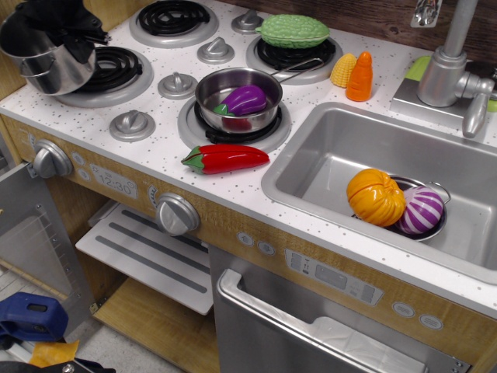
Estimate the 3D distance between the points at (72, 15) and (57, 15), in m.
0.019
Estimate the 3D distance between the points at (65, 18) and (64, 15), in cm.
0.3
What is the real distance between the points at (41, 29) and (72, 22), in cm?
6.0
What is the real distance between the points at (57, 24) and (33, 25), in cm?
5.3
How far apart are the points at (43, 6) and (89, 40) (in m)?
0.055
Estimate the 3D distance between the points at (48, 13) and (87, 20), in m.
0.037
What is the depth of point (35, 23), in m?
0.511
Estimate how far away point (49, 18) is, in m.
0.475
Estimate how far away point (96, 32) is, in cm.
48.5
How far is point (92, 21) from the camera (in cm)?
47.7
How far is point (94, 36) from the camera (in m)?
0.493
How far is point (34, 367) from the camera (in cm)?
26.1
